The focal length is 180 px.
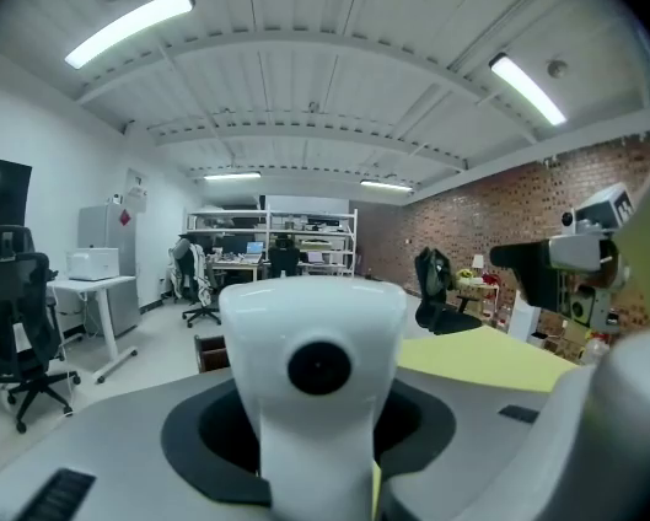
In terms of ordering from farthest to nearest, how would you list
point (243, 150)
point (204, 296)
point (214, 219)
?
point (214, 219) > point (243, 150) > point (204, 296)

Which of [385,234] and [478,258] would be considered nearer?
[478,258]

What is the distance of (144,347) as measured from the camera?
127.6 cm

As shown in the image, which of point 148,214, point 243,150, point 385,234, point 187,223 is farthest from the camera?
point 385,234

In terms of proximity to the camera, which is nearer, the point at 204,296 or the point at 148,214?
the point at 204,296

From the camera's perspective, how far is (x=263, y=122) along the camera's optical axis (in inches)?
90.80

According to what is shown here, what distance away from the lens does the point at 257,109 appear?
79.55 inches

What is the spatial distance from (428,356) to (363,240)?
23.736 ft

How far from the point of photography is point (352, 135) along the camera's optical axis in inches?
102.97

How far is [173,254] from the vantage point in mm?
1783

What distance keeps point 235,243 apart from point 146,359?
2.657 metres

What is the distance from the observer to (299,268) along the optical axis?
11.040ft

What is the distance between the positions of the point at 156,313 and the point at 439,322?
3638mm

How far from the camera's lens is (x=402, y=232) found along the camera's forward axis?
5195 millimetres

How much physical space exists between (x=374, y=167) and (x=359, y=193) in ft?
3.348

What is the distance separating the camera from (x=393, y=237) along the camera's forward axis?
5.596 meters

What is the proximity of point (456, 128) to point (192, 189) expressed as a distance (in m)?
5.379

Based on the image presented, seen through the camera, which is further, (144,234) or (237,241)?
(237,241)

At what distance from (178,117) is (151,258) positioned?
2258 mm

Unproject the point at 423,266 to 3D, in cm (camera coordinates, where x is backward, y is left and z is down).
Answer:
(-171.7, -95.6, 4.7)

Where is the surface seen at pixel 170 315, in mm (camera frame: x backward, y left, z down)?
(-2177, 2314, 808)

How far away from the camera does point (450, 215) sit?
3513mm

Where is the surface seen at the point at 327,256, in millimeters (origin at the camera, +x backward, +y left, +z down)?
(-4173, -58, -99)
